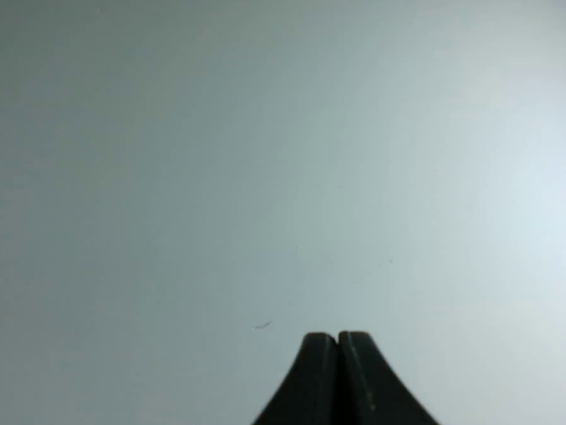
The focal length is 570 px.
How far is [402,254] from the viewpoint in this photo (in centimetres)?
41.7

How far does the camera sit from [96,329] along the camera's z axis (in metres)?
0.359

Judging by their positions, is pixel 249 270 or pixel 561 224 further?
pixel 561 224

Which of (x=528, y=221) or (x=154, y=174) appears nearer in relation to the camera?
(x=154, y=174)

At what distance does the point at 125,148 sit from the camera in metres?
0.396

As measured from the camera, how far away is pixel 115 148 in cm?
39.4

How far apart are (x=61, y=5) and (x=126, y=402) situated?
10.72 inches

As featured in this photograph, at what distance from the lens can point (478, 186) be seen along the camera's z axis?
0.447 m

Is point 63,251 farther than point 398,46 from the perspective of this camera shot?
No

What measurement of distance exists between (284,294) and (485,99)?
0.239 meters

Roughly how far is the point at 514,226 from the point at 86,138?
322 mm

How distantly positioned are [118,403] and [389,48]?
329 millimetres

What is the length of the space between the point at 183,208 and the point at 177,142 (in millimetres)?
48

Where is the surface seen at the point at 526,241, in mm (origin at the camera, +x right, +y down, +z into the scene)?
(192, 23, 443)

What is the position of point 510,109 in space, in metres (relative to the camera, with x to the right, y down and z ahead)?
(0.191, -0.086, 0.474)

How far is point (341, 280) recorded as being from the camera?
40.1 centimetres

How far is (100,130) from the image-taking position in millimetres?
396

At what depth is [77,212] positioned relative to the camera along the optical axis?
14.86 inches

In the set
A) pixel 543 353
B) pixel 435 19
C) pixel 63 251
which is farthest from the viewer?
pixel 435 19

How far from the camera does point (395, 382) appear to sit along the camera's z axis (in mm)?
91

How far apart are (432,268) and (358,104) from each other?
0.453 feet

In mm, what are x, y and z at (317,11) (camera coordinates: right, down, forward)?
(28, -160, 460)

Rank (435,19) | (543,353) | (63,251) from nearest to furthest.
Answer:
(63,251) < (543,353) < (435,19)
